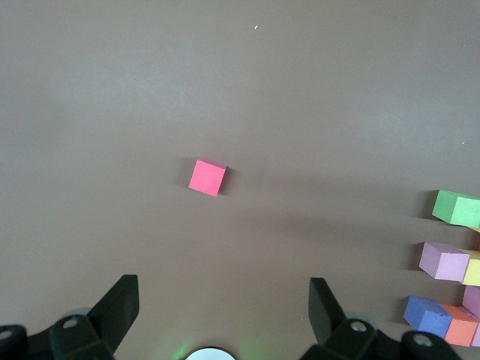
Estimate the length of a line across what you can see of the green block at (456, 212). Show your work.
Physical span ≈ 6.3 cm
Edges: (455, 224), (460, 194)
Span in pixels = sqrt((460 - 455)^2 + (224 - 194)^2) = 30 px
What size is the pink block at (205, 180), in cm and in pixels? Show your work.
Physical span ≈ 6.3 cm
Edges: (202, 191), (212, 161)
Span in pixels = sqrt((212 - 202)^2 + (191 - 161)^2) = 32 px
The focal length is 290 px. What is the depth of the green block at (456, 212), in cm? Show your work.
Depth = focal length * physical span / span in pixels = 290 * 6.3 / 30 = 60.9 cm
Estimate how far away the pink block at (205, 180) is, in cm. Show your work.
Depth = focal length * physical span / span in pixels = 290 * 6.3 / 32 = 57.1 cm
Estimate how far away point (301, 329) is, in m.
0.71
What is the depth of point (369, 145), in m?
0.62
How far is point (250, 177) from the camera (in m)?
0.64
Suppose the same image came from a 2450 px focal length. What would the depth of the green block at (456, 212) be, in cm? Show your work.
Depth = focal length * physical span / span in pixels = 2450 * 6.3 / 30 = 514.5 cm
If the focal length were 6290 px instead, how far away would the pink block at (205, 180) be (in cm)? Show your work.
Depth = focal length * physical span / span in pixels = 6290 * 6.3 / 32 = 1238.3 cm
